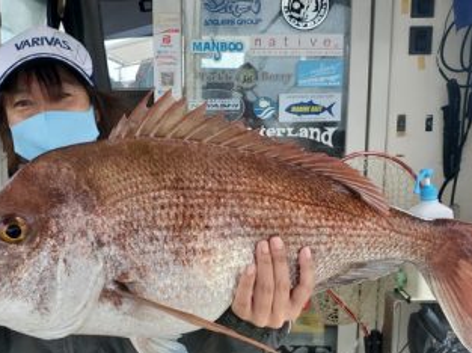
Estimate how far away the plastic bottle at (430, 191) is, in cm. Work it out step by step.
Opposite edges: (430, 168), (430, 219)
Physical size ≈ 23.2 cm
Size in the image = 219 - 168 = 51 px
Focal length ≈ 560 px
Depth = focal length × physical size / size in the image = 560 × 23.2 / 51 = 254.7 cm
